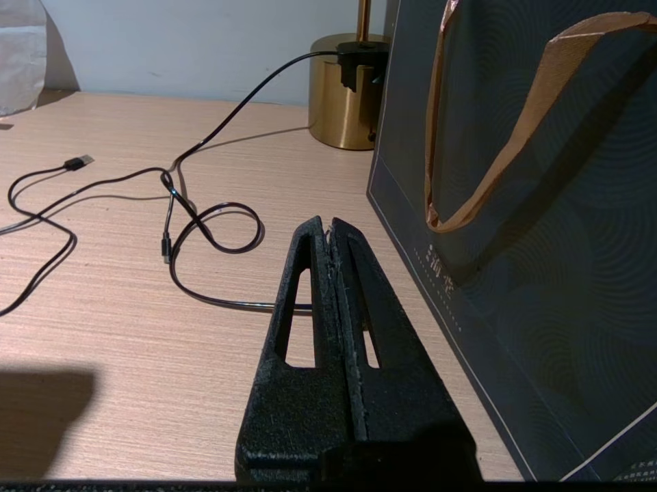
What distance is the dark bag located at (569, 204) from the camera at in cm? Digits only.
21.9
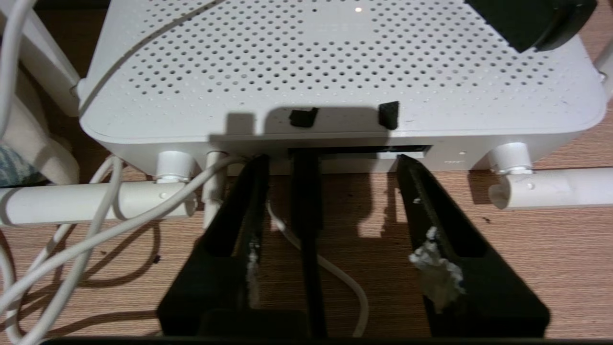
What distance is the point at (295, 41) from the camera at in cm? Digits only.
13.0
